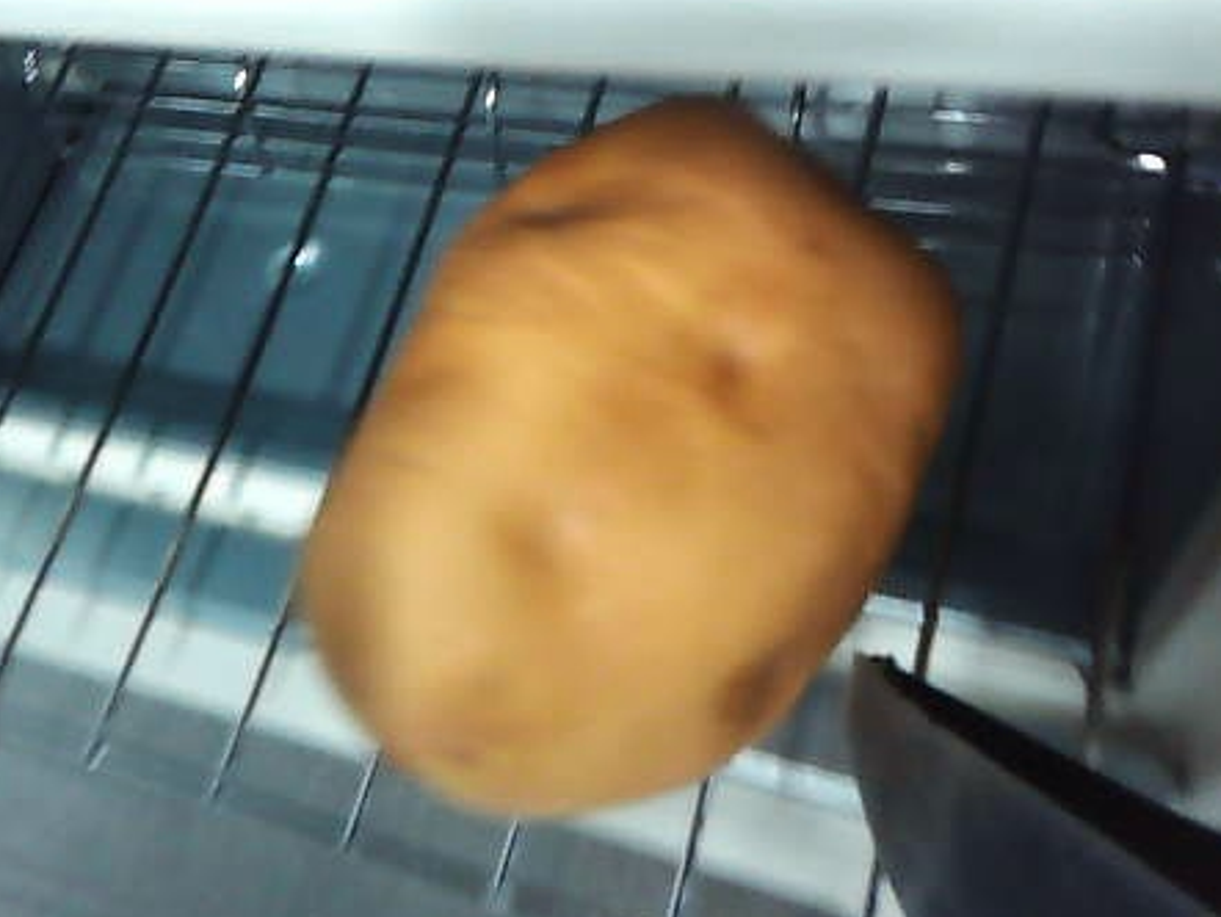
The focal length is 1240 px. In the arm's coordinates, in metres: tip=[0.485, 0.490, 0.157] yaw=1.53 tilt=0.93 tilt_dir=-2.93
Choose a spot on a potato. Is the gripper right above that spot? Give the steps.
Potato: pixel (633, 457)
Spot straight below the gripper: (441, 680)
Error right in the image ~ 0.024 m
Error up in the image ~ 0.014 m
Image right, in the arm's axes = (cos(yaw), sin(yaw)) = (cos(1.53), sin(1.53)) = (0.041, 0.999)
Image up, in the arm's axes = (-sin(yaw), cos(yaw)) = (-0.999, 0.041)
Move = error right * image right + error up * image up = 0.024 * (0.041, 0.999) + 0.014 * (-0.999, 0.041) = (-0.013, 0.025) m
Target = tip + move = (0.485, 0.490) + (-0.013, 0.025) = (0.472, 0.515) m
Distance to move = sqrt((-0.013)**2 + 0.025**2) = 0.028 m
Lined up (within 0.02 m)? 0.028 >= 0.02, so no
